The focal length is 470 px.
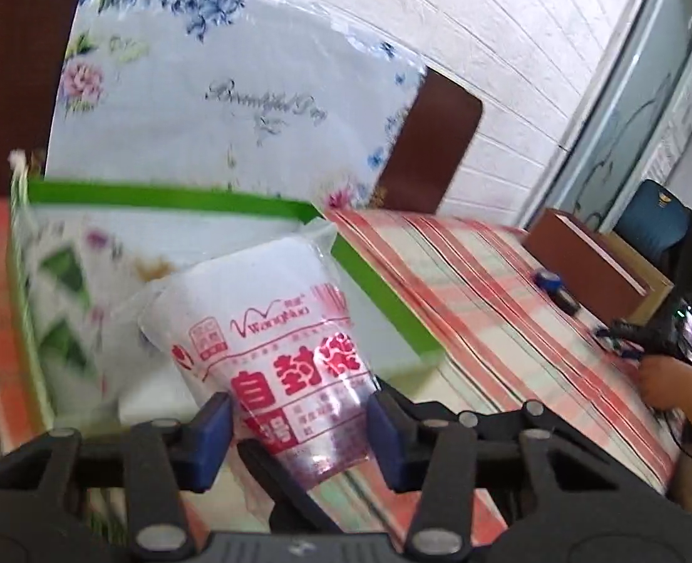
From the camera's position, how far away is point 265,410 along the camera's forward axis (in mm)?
140

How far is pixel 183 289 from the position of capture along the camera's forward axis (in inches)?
5.76

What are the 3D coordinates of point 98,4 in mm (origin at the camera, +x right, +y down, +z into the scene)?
(-204, -240, 307)

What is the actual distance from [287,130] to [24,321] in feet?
1.366

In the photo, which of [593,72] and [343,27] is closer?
[343,27]

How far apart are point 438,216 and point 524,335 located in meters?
0.317

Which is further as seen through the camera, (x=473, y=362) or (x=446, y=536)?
(x=473, y=362)

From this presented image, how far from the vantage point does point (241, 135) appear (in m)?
0.499

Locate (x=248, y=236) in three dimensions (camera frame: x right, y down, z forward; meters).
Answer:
(-0.088, -0.041, 0.417)

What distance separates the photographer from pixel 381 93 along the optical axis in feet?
1.971

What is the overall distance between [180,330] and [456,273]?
57.2 centimetres

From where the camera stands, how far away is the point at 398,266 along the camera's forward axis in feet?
1.951

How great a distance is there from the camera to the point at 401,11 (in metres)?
0.556

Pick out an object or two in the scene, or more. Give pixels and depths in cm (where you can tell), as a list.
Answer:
- pale floral sheet (211, 97): 44.4 cm
- clear plastic bag pack (273, 342)
- green-rimmed box (161, 197): 34.5 cm

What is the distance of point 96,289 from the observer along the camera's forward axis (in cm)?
21.0

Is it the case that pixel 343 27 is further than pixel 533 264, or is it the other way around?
pixel 533 264

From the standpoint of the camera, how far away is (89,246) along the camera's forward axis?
23.0cm

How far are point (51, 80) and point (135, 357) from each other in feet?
0.951
